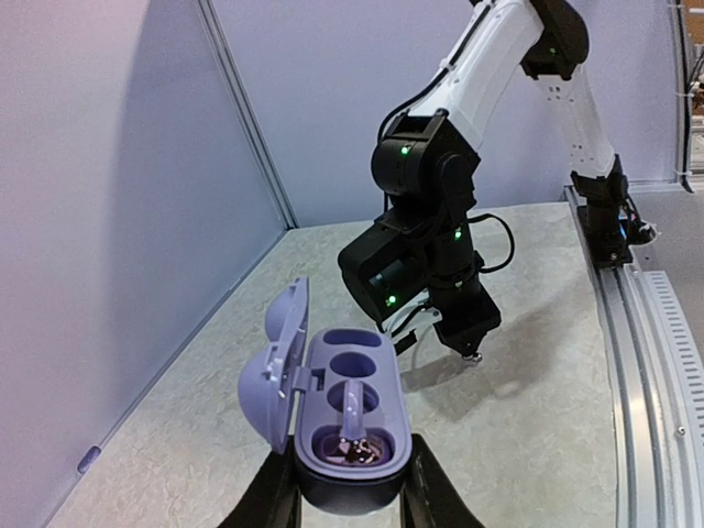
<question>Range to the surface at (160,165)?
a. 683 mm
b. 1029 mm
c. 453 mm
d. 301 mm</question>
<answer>a</answer>
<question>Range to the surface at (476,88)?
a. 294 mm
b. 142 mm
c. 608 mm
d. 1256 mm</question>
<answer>a</answer>
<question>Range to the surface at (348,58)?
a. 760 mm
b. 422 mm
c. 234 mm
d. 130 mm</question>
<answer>a</answer>
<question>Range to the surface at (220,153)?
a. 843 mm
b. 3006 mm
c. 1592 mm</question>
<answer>a</answer>
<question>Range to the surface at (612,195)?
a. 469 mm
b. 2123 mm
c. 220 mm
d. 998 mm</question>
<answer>a</answer>
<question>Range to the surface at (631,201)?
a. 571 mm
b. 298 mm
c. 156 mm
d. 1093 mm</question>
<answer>a</answer>
